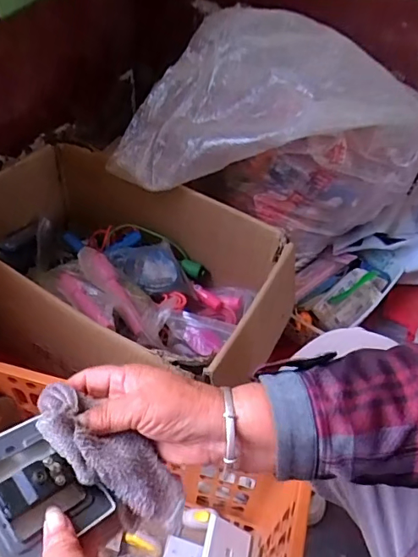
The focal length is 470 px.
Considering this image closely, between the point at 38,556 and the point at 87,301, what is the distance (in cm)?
52.8

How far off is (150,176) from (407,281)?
2.217 feet

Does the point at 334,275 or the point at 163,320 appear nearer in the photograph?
the point at 163,320

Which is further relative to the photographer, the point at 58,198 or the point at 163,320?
the point at 58,198

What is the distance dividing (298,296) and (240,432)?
710 mm

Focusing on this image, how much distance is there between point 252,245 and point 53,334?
0.374m

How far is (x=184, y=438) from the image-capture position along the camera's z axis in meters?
0.323

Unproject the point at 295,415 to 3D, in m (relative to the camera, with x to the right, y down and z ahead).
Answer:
(0.059, 0.096, 0.325)

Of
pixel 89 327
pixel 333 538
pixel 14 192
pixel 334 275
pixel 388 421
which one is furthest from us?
pixel 334 275

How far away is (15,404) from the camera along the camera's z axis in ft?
2.174

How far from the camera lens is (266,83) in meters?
0.836

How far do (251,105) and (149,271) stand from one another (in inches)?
13.31

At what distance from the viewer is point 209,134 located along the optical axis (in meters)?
0.809

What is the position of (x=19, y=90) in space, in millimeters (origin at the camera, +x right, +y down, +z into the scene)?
(-404, -396, 1009)

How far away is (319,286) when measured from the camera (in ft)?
3.415

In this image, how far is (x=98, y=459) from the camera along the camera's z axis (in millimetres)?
307

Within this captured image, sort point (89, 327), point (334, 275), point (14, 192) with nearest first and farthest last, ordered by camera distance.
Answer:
point (89, 327) → point (14, 192) → point (334, 275)

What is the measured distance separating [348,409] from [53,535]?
21.4cm

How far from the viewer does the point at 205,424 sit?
0.320 metres

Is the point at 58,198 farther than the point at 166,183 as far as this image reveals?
Yes

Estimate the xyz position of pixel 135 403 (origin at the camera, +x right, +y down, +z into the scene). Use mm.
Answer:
(-52, 89, 323)

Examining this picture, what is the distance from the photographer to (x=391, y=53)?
41.11 inches

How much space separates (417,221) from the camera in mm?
1094
